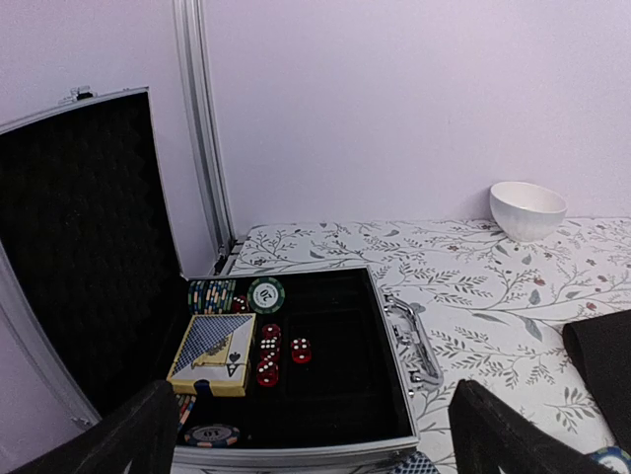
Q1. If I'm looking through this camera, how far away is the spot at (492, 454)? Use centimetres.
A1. 6.7 centimetres or so.

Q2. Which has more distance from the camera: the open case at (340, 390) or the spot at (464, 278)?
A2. Farther: the spot at (464, 278)

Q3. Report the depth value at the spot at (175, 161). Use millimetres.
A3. Depth: 388 millimetres.

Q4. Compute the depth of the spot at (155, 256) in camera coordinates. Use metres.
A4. 0.277 metres.

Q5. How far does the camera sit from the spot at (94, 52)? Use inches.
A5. I'd say 8.9 inches.

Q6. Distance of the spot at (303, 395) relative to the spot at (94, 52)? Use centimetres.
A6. Looks like 33.8 centimetres.

